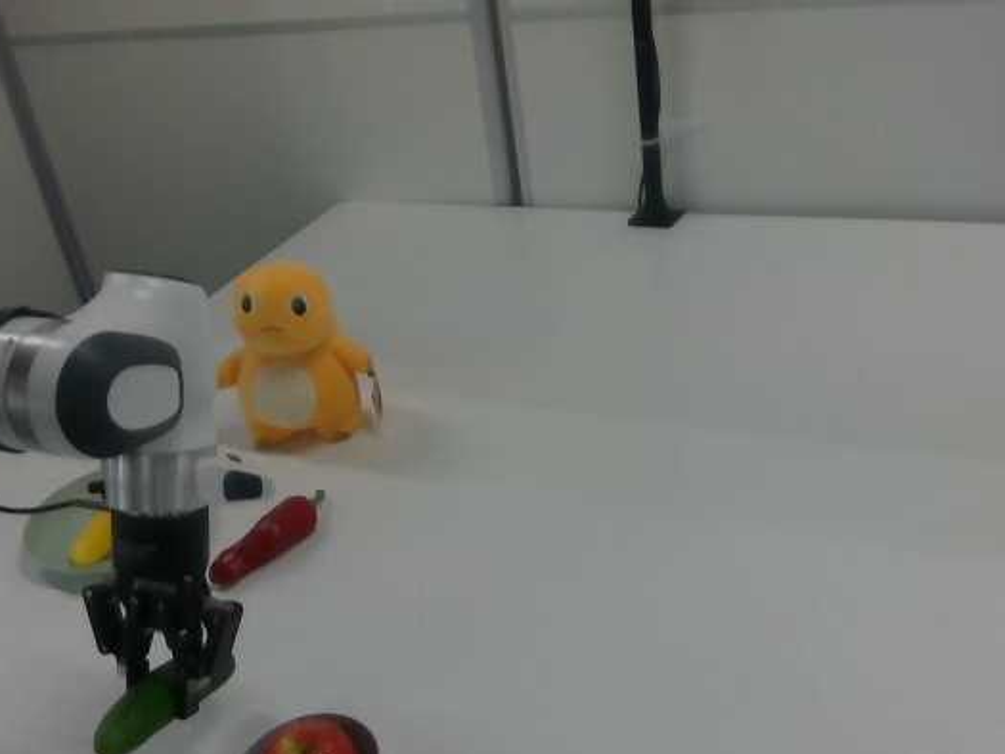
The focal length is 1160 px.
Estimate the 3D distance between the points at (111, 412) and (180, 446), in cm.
9.8
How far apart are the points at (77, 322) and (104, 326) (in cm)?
2.0
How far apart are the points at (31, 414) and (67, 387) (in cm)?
3.4
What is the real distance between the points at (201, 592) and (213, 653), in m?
0.050
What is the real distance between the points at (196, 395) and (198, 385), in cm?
0.7
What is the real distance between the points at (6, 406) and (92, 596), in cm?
22.2
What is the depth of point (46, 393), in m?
0.775
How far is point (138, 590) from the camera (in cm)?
93.9
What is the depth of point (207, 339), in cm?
89.6
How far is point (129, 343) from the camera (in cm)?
81.4
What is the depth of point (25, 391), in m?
0.782
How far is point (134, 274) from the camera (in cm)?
85.8
